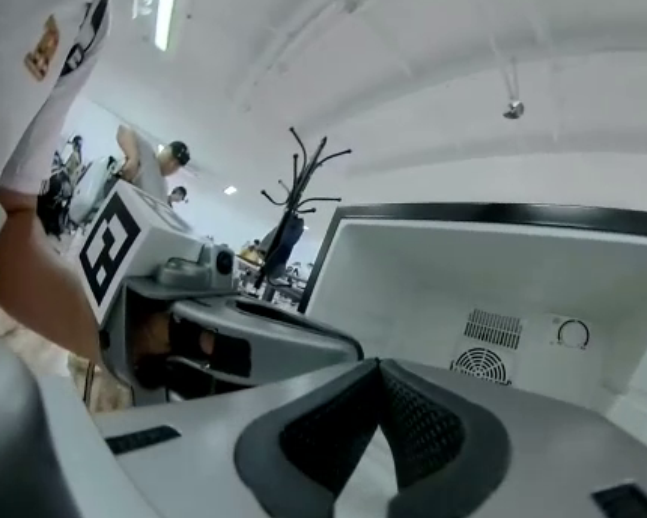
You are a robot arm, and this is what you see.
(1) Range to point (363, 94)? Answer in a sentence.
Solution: The camera is separated from point (363, 94) by 2.96 metres.
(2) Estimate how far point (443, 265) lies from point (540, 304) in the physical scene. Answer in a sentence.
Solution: distance from point (540, 304) to point (443, 265) is roughly 0.17 metres
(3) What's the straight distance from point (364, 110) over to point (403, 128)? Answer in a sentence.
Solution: The distance from point (364, 110) to point (403, 128) is 0.74 metres.
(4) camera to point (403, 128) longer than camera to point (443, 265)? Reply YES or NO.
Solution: YES
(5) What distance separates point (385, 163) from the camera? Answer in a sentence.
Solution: The depth of point (385, 163) is 4.50 metres.
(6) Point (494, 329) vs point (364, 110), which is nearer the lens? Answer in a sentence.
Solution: Comparing point (494, 329) with point (364, 110), the nearer to the camera is point (494, 329).
